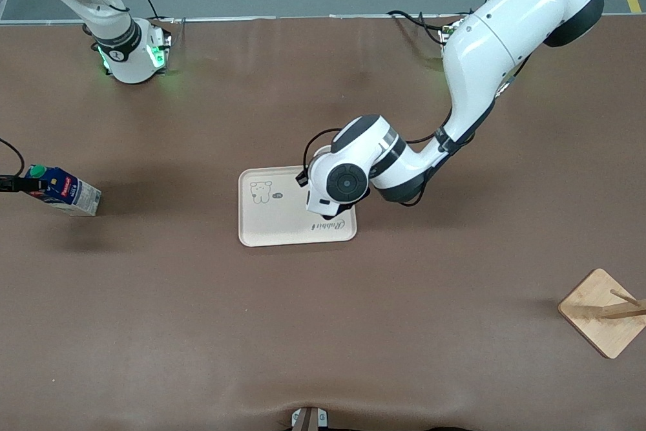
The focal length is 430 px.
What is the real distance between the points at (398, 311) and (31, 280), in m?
0.922
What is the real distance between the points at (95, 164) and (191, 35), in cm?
50.4
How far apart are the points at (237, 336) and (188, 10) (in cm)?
206.0
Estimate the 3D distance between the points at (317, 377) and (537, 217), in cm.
69.8
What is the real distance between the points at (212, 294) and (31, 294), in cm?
45.8
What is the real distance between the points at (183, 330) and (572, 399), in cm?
90.9
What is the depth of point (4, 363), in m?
1.010
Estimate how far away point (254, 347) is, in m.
1.015
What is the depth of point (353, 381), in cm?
97.8
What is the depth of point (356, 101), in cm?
124.8
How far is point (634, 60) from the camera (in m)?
1.284
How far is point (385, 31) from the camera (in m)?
1.337
